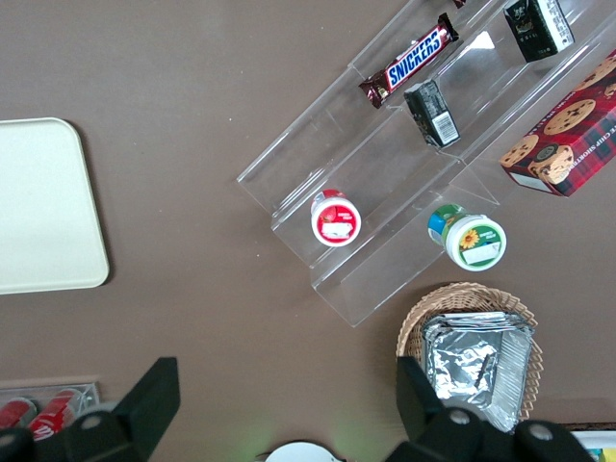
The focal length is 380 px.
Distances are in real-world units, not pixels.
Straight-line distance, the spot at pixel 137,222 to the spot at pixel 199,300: 16cm.
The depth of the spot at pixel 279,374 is 67cm.
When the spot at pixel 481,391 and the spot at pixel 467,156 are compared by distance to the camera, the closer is the spot at pixel 467,156.
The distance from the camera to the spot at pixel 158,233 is 59cm.
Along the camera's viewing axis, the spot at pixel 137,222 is 59cm out.
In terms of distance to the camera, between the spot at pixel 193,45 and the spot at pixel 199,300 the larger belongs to the spot at pixel 199,300.
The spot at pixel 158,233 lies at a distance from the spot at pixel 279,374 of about 32cm.
